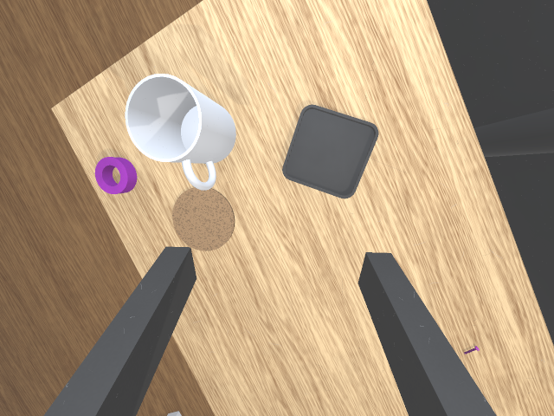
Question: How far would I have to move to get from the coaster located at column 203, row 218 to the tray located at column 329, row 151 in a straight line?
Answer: ~8.3 in

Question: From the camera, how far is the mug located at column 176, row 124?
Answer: 12.8 in, roughly.

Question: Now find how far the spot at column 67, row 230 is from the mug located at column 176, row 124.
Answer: About 59.2 in apart.

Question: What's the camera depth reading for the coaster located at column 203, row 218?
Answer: 14.1 in.

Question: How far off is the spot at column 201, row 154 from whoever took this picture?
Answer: Around 10.5 in.

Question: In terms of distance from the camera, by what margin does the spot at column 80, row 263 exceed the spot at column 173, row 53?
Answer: Around 41.1 in deeper.

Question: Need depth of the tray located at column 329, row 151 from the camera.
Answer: 12.3 in, roughly.

